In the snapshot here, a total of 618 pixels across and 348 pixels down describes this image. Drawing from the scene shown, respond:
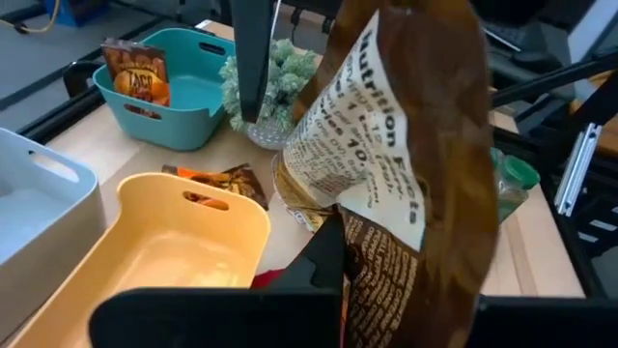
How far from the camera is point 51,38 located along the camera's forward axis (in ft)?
6.84

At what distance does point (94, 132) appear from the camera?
41.6cm

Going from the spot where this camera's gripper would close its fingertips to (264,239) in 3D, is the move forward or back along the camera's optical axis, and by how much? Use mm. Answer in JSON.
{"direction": "forward", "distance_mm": 167}

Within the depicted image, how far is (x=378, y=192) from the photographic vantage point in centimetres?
7.8

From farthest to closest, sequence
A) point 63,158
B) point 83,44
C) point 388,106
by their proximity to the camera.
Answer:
point 83,44, point 63,158, point 388,106

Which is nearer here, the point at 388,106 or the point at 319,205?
the point at 388,106

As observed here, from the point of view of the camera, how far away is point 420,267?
0.06 meters

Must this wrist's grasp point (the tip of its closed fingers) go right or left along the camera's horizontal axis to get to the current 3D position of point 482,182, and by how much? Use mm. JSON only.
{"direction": "right", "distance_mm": 18}

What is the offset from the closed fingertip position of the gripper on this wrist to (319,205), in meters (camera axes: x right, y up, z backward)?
(-0.007, 0.008, -0.017)

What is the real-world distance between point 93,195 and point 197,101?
0.28 m

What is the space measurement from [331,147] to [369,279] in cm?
3.9

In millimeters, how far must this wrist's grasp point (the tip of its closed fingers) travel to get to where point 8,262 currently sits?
247

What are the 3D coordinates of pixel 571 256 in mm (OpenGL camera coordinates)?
(368, -113, -440)

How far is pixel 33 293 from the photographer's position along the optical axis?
9.71 inches

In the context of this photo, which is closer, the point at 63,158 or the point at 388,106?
the point at 388,106

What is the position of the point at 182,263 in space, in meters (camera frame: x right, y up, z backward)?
(-0.131, -0.087, -0.315)

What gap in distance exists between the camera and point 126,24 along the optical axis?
2431 mm

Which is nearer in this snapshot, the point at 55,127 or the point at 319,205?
the point at 319,205

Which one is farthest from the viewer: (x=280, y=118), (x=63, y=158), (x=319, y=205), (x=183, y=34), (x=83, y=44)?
(x=83, y=44)

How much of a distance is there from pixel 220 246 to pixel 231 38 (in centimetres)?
51.5

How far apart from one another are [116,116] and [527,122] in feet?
2.85

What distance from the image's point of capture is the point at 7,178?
31.7 cm

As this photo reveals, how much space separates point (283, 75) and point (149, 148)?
207 millimetres

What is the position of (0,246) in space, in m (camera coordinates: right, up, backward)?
(-0.293, -0.066, -0.292)

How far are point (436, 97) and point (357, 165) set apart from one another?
0.03m

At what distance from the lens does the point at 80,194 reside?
0.30 m

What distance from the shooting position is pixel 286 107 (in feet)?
1.30
